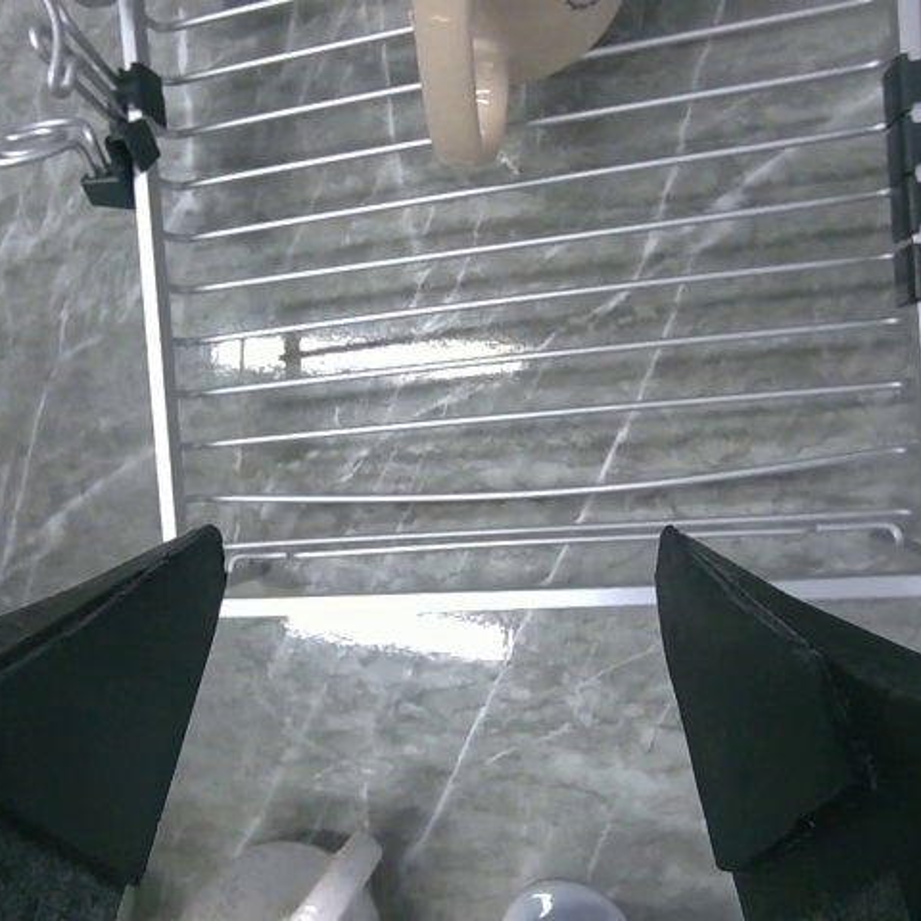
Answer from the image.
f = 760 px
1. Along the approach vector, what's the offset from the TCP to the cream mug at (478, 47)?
16.7 centimetres
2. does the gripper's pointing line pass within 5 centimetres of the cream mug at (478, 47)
yes
